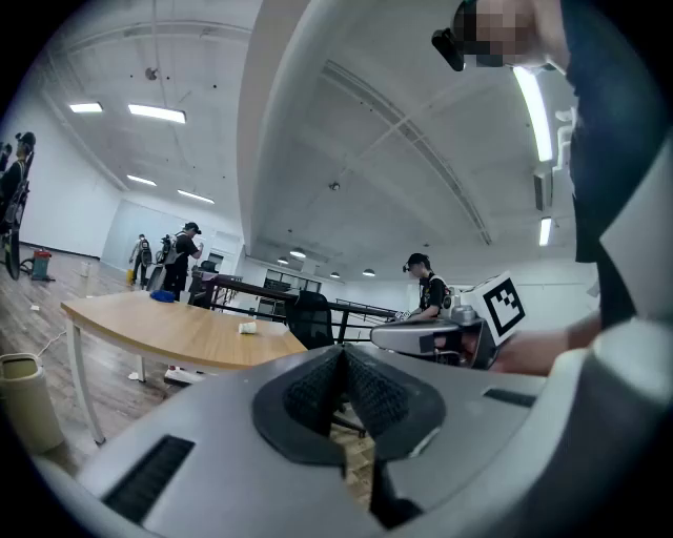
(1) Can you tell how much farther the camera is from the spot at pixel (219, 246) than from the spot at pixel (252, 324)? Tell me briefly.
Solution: About 410 cm.
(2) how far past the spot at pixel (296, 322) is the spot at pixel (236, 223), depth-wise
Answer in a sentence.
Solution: It's 389 cm farther away.
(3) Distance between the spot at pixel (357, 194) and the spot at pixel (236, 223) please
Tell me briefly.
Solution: Looks like 453 cm.
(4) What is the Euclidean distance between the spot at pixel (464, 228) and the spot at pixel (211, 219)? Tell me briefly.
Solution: Roughly 802 cm.
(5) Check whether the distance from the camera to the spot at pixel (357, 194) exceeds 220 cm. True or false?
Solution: True.
